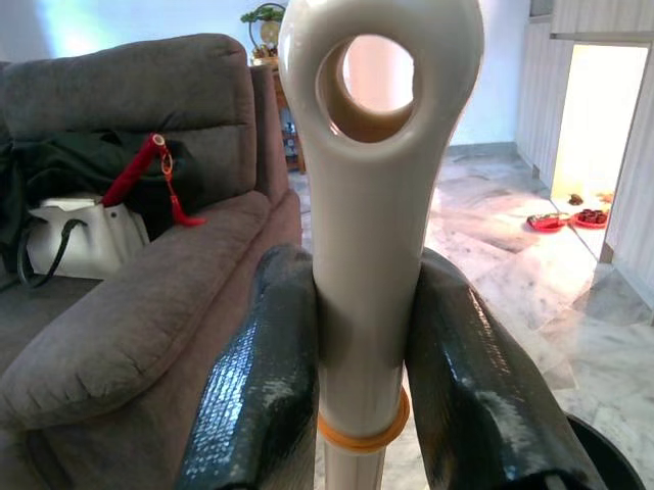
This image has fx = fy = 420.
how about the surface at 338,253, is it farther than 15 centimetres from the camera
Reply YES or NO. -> NO
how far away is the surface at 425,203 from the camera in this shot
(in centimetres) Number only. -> 7.1
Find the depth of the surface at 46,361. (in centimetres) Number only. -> 59.3
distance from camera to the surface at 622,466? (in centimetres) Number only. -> 62.5
